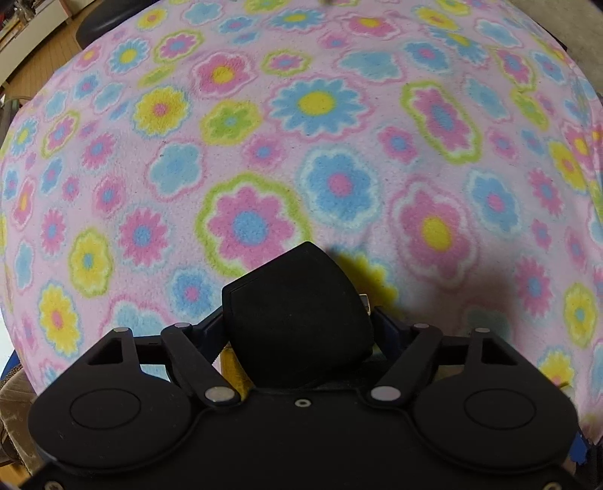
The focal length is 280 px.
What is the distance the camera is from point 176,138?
0.20 metres

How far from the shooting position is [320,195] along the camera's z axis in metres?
0.18

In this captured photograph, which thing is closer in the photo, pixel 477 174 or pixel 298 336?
pixel 298 336

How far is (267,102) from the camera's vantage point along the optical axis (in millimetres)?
205

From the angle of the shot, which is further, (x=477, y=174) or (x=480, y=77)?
(x=480, y=77)

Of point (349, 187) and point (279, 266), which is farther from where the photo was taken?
point (349, 187)

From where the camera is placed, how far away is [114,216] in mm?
185

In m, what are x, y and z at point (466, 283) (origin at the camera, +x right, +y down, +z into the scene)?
(0.107, 0.025, 0.162)

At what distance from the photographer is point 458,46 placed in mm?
207

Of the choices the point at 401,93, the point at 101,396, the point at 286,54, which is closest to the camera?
the point at 101,396

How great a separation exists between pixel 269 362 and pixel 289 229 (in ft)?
0.28

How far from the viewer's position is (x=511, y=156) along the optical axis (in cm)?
18.4

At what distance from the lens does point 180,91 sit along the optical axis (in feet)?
0.72

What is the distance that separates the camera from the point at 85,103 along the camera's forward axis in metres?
0.23

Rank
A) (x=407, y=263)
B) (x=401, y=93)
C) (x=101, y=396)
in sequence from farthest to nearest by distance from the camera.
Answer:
(x=401, y=93)
(x=407, y=263)
(x=101, y=396)

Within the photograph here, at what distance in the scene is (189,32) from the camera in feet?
0.88

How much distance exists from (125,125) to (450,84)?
0.989 ft

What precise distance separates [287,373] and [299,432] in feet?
0.24

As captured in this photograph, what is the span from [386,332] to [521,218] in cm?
15.3

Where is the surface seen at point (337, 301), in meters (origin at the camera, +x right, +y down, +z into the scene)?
(0.015, 0.026, 0.128)

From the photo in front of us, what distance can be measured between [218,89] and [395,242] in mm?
199

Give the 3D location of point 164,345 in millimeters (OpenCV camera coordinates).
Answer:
(-48, 35, 85)

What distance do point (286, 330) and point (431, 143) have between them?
162 mm
